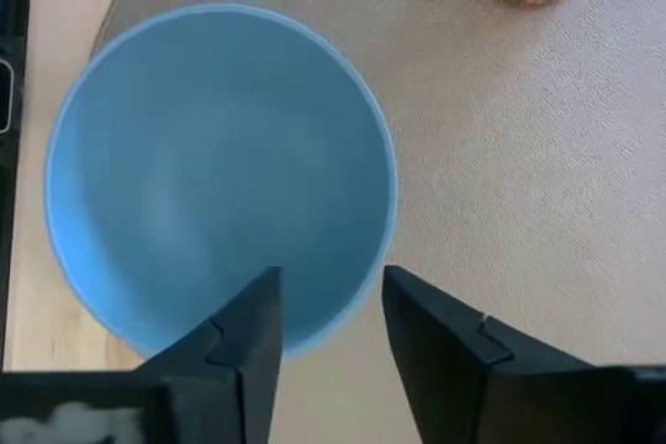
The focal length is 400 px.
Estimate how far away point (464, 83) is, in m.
0.217
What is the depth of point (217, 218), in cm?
21.2
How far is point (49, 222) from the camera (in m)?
0.170
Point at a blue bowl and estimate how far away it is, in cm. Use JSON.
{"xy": [220, 173], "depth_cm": 21.0}
